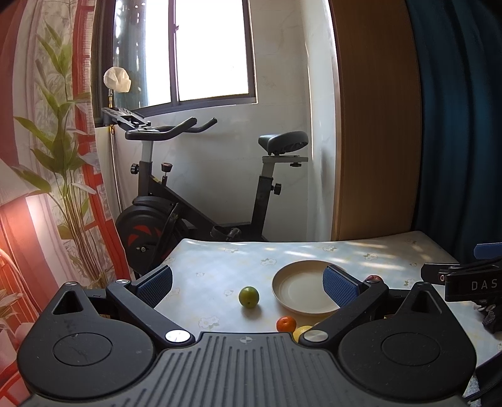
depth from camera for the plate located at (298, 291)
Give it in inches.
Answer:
20.7in
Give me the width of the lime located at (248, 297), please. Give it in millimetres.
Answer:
45mm
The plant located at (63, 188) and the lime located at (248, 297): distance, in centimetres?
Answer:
65.7cm
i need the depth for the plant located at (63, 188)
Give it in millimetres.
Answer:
580mm
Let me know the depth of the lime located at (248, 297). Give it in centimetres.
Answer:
48.0cm
